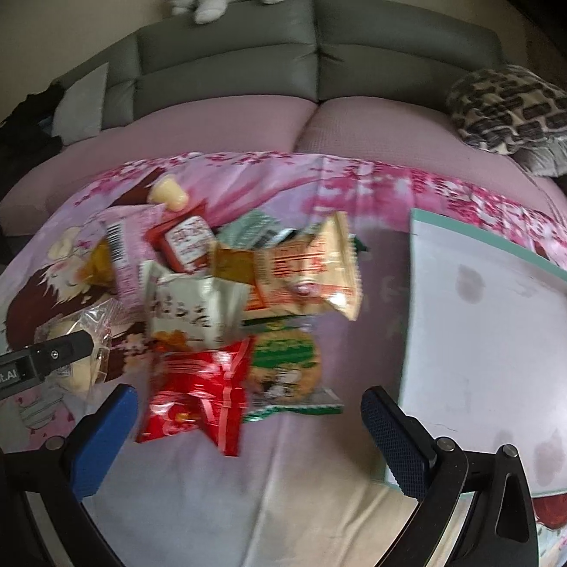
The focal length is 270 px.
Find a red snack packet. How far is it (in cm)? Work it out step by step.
Position in the image: (203, 392)
Edge pixels: (163, 384), (246, 397)
Span in the image = √((246 - 163)² + (397 - 384)²) = 84 px
Real span ≈ 4.6 cm
Depth = focal length × real span / span in the image = 270 × 4.6 / 84 = 14.8 cm
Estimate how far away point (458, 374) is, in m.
0.144
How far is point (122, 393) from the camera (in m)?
0.094
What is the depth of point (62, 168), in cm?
67.5
